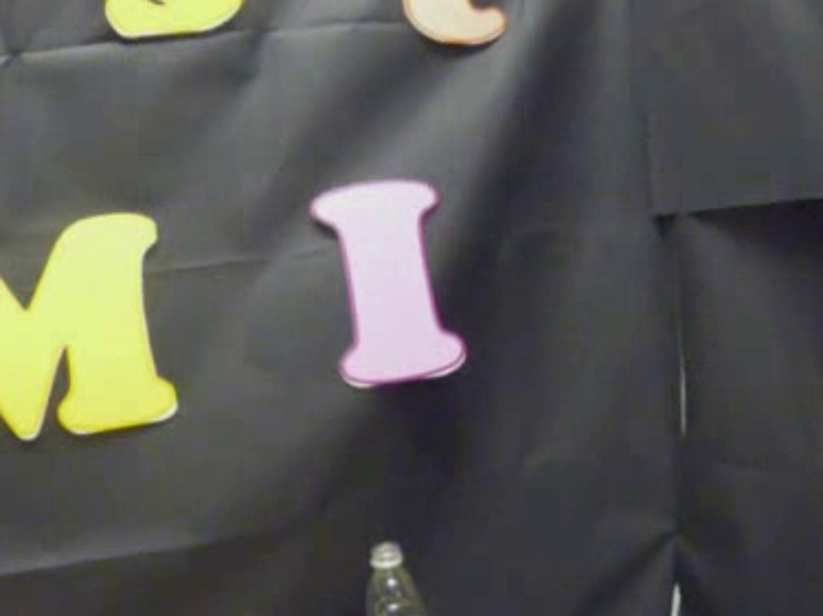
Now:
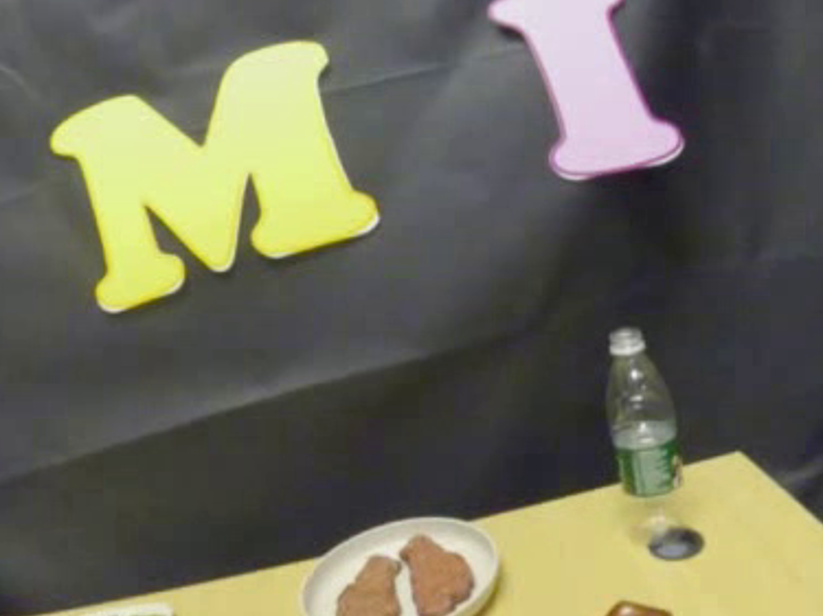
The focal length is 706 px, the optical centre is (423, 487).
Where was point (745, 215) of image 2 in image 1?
[518, 420]
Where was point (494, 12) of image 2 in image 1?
[316, 207]
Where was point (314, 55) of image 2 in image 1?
[144, 232]
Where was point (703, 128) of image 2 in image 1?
[489, 336]
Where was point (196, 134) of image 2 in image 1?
[22, 297]
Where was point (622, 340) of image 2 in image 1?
[382, 554]
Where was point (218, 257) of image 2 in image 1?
[25, 425]
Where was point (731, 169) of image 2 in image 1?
[512, 375]
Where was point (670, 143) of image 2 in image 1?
[453, 355]
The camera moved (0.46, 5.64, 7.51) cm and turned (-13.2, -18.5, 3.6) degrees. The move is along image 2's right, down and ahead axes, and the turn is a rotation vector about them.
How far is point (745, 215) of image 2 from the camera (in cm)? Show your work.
Match in image 1: (518, 420)
Lens distortion: too large to triangulate
Estimated depth ~ 78.7 cm
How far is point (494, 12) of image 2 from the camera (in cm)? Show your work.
Match in image 1: (316, 207)
Lens distortion: too large to triangulate
Estimated depth ~ 67.5 cm
